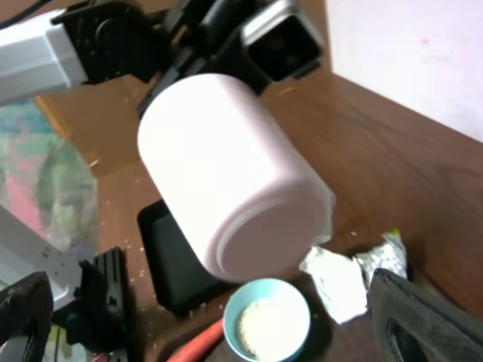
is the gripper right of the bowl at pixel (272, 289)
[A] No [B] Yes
[A] No
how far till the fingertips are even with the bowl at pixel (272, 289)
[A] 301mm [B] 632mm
[A] 301mm
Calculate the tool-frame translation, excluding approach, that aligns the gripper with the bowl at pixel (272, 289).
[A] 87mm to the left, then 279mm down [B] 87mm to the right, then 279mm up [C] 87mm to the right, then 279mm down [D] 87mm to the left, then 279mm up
[C] 87mm to the right, then 279mm down
